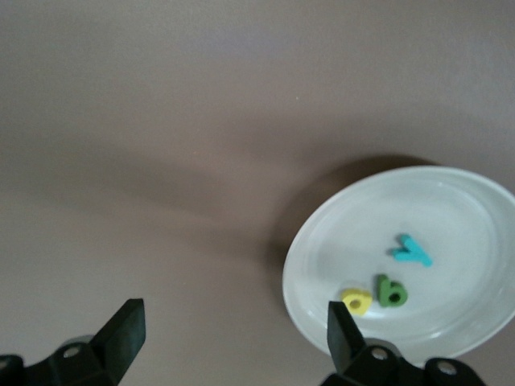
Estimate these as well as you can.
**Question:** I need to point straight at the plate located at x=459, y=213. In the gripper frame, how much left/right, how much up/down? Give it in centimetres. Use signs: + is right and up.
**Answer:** +17.1, +3.5

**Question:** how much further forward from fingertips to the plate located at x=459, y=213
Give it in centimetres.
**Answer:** 8.5

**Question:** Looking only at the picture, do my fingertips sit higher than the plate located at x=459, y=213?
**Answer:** no

